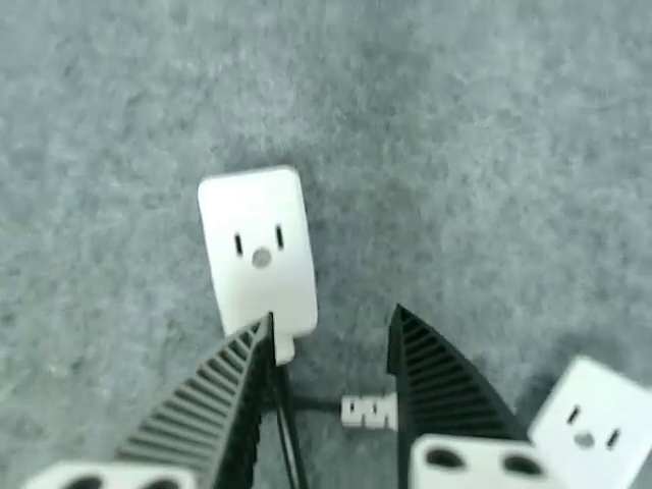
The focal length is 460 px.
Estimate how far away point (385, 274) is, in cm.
16.1
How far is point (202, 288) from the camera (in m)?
0.15
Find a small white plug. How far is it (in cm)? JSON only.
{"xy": [368, 411], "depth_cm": 15.1}
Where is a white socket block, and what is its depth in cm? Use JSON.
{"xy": [258, 250], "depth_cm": 13.1}
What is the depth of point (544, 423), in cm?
15.1
